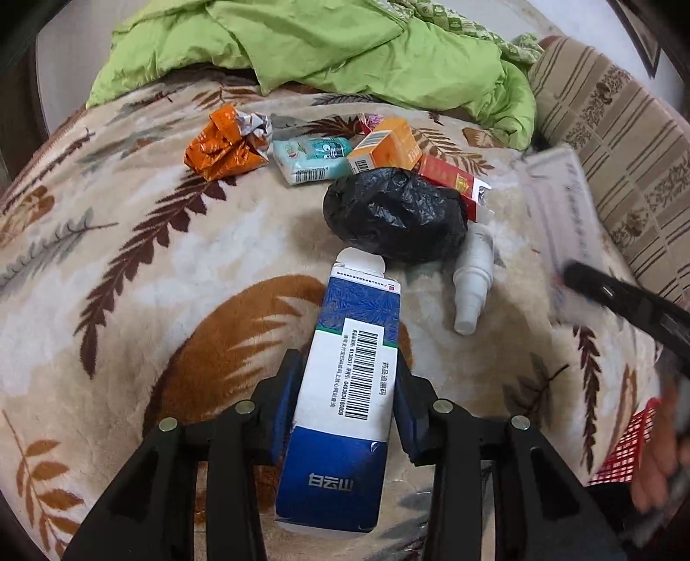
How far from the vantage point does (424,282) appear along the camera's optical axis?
17.8cm

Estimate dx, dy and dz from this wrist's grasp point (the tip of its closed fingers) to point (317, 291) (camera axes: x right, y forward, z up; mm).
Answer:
(-16, 26, 33)

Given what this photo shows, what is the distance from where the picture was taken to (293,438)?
0.256 feet

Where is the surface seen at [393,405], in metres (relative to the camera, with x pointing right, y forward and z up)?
(0.018, 0.091, -0.044)

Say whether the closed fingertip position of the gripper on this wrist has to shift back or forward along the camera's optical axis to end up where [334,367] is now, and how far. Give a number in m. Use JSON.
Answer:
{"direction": "back", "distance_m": 0.033}

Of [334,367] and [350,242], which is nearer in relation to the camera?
[334,367]

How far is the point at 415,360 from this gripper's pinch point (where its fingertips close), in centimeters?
4.2

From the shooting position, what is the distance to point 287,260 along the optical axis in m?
0.165

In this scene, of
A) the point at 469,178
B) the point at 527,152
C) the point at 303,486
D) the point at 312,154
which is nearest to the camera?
the point at 303,486

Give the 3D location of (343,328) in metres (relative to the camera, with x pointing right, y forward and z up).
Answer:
(0.000, 0.111, -0.017)

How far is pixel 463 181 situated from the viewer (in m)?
0.244

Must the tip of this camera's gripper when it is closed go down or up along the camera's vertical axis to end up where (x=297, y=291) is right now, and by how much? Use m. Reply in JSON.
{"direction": "up", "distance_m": 0.033}

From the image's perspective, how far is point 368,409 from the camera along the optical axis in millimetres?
88

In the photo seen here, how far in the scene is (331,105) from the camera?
0.343 meters

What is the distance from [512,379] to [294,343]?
0.464 ft

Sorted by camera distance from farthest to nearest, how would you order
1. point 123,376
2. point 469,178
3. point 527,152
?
point 527,152, point 469,178, point 123,376

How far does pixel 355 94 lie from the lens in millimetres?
403

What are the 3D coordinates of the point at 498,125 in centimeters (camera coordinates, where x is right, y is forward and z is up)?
(37.4, 47.6, 39.5)

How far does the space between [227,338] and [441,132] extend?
17.60 inches

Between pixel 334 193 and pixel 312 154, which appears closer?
pixel 334 193

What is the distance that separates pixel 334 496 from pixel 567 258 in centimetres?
18.9

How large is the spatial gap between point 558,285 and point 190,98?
0.525 metres

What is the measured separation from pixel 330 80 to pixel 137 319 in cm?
49.0

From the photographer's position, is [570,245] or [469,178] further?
[469,178]

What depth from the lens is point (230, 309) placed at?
136 millimetres

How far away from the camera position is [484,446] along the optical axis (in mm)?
62

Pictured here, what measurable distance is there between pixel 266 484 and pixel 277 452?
1.78 inches
